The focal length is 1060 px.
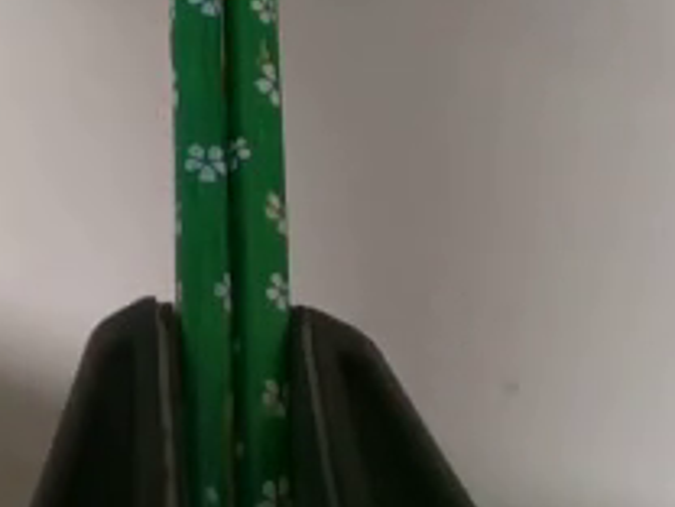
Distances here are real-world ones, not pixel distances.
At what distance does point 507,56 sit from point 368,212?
2.44 inches

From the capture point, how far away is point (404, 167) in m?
0.339

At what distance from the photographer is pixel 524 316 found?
1.132ft

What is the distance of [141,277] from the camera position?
1.088 ft

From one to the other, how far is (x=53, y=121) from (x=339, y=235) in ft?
0.313

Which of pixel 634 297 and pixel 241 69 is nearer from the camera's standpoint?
pixel 241 69

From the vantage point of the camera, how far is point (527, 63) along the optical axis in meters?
0.342

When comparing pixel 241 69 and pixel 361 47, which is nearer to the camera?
pixel 241 69

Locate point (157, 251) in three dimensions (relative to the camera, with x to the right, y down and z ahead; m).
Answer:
(-0.057, -0.001, 0.332)

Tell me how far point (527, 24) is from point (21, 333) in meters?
0.181

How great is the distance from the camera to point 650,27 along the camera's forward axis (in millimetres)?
346

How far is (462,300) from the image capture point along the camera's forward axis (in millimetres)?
342

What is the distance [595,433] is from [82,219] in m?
0.174

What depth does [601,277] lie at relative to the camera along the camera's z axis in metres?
0.347

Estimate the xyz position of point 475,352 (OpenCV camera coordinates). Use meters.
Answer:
(0.041, 0.032, 0.343)

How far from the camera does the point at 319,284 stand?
336 millimetres
